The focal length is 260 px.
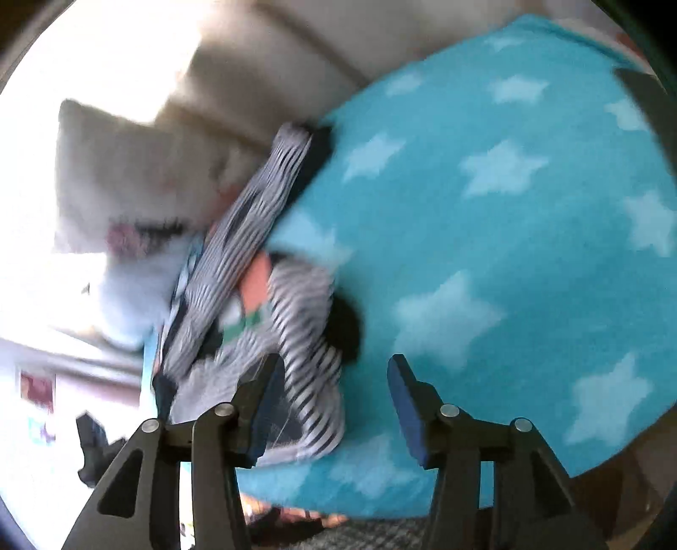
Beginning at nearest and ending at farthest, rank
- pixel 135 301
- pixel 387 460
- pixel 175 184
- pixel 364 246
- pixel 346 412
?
1. pixel 387 460
2. pixel 346 412
3. pixel 364 246
4. pixel 175 184
5. pixel 135 301

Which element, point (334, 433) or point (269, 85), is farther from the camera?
point (269, 85)

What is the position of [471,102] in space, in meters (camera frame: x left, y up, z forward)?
(-0.106, 0.148, 0.144)

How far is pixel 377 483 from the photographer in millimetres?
120

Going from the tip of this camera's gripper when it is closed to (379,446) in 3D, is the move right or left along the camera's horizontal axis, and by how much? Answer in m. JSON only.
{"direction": "right", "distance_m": 0.024}

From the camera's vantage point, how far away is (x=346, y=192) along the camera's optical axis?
202mm

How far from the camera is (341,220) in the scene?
196 mm

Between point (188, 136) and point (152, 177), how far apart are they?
6.9 cm

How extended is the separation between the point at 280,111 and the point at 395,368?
0.336m

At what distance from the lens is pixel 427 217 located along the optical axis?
5.84 inches

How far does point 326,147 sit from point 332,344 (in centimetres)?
19.7

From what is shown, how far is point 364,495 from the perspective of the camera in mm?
121

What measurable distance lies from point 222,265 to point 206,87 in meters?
0.229

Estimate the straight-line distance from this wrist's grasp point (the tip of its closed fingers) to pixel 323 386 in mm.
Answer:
23

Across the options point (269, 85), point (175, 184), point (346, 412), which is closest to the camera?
point (346, 412)

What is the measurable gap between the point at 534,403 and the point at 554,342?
0.030 metres

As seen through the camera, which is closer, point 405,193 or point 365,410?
point 365,410

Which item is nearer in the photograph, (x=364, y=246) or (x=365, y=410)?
(x=365, y=410)

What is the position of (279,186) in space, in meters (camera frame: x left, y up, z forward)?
(0.057, 0.104, 0.242)

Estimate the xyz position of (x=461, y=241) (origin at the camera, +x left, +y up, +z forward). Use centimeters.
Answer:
(-7.0, 2.7, 13.0)

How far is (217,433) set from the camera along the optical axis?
6.2 cm

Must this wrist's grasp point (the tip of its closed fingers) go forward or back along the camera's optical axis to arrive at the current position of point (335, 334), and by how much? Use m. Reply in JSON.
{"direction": "forward", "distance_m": 0.040}

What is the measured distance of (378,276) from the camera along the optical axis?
0.160m

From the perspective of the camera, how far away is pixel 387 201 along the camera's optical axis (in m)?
0.172

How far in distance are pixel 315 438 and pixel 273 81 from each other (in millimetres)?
362

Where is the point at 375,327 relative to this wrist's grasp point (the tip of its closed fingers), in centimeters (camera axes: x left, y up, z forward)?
(-2.2, 1.5, 2.2)

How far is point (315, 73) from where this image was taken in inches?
9.26
